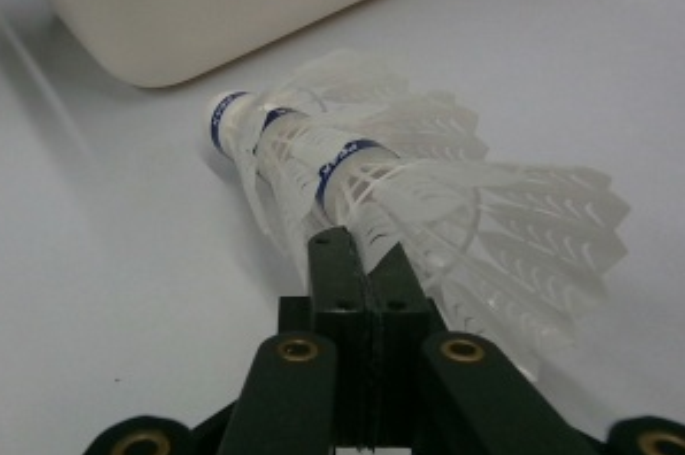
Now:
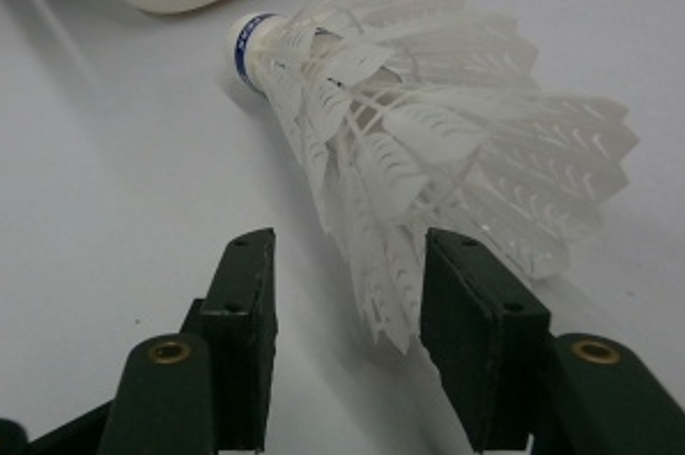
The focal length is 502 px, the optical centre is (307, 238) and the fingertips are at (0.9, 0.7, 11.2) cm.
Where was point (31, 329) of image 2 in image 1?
[24, 389]
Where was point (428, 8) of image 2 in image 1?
[378, 85]
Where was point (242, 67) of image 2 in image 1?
[217, 142]
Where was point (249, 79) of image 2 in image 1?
[225, 152]
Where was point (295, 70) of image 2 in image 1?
[267, 143]
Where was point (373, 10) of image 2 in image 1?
[330, 88]
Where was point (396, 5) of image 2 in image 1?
[350, 83]
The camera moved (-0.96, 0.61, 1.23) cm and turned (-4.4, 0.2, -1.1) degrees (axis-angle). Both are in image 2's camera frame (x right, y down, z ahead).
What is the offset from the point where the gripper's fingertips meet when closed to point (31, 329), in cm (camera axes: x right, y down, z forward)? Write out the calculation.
In image 1: (24, 389)
Lens distortion: small, but the parallax is too slight for a reliable depth
Depth ≈ 13.5 cm
Right of the camera = (x - centre x) × depth / focal length = (31 - 307) × 13.5 / 502 = -7.4 cm
Down from the camera = (y - centre y) × depth / focal length = (329 - 238) × 13.5 / 502 = 2.4 cm
From the fingertips = (right, down, depth) - fingertips = (-7.4, 2.4, 13.5) - (0.9, 0.7, 11.2) = (-8.3, 1.7, 2.3) cm
Would the fingertips close on that exact spot? no
